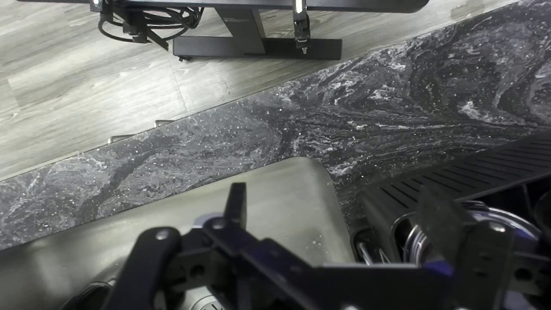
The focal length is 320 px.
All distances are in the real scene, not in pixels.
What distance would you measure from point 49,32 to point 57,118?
13.98 inches

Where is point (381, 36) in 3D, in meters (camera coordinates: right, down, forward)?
(0.396, -0.446, 1.176)

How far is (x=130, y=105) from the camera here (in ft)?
4.333

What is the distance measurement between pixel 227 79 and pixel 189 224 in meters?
0.837

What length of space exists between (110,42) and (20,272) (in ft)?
3.398

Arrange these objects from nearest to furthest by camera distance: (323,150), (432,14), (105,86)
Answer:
(323,150)
(432,14)
(105,86)

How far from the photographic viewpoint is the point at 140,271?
89 millimetres

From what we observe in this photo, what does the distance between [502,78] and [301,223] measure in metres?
0.343

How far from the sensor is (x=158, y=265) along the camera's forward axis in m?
0.091

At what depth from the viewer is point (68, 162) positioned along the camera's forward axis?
0.398m

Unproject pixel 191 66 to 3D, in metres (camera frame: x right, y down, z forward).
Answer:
(-0.338, -0.366, 1.279)

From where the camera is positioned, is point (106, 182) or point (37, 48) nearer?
point (106, 182)

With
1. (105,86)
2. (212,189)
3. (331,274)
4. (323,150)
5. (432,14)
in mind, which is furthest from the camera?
(105,86)

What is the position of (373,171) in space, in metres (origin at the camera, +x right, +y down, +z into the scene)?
(0.117, 0.018, 0.379)

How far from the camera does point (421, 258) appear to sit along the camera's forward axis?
235 mm

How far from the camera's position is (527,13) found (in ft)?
1.145

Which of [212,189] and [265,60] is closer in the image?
[212,189]

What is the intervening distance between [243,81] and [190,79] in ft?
0.713

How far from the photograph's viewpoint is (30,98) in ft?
4.427

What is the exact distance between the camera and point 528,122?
1.184 feet

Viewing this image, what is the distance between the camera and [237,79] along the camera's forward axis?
127.7 cm

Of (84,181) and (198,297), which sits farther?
(198,297)

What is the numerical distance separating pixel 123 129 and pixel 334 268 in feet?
4.651
